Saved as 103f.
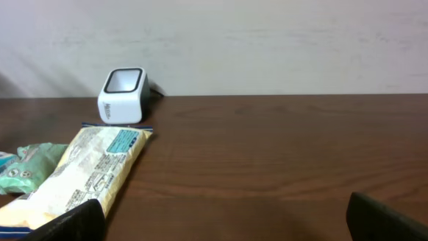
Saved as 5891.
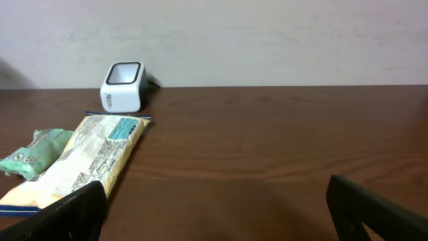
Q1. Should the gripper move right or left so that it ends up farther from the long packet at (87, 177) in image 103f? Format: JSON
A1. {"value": "right"}

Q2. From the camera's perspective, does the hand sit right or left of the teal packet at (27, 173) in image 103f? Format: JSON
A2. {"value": "right"}

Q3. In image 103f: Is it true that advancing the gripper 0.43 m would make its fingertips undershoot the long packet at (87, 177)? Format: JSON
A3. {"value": false}

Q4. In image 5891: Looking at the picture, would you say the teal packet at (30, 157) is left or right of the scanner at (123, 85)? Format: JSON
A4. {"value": "left"}

